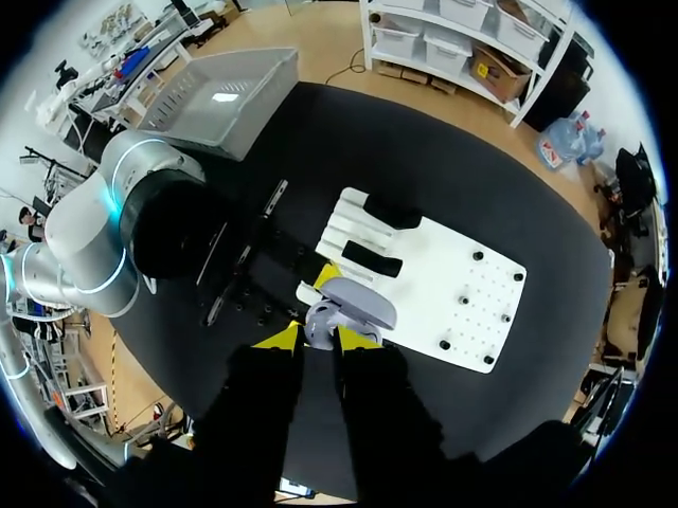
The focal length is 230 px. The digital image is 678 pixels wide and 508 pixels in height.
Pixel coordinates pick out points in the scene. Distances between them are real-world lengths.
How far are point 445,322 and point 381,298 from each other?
17.7cm

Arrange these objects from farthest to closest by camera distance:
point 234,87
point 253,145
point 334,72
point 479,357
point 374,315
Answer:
point 334,72 > point 234,87 > point 253,145 > point 479,357 > point 374,315

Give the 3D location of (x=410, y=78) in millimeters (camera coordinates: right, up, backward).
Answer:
(585, 1168, -1148)

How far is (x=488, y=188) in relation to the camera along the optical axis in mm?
260

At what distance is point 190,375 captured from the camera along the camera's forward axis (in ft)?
0.934

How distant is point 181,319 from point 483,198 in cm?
50.4

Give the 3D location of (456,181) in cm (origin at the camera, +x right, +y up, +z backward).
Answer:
(18.5, 9.3, -27.1)

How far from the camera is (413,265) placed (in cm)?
25.7

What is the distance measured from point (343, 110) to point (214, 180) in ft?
0.807

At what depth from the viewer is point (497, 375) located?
0.210 meters

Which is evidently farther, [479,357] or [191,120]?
[191,120]

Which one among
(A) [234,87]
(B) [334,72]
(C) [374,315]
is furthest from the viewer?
(B) [334,72]

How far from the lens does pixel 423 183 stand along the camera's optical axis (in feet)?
0.915

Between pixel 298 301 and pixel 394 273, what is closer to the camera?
pixel 394 273

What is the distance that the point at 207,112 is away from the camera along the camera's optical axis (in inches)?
15.02

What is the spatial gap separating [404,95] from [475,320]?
1.464 m

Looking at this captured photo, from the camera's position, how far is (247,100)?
0.842 feet

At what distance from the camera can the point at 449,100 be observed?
110.5cm

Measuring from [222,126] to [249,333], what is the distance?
1.247 feet

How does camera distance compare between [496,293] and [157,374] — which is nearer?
[496,293]

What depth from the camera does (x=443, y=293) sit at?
245 millimetres

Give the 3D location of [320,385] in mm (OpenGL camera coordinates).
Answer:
(-7, -183, -255)

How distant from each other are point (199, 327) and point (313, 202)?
0.258 meters
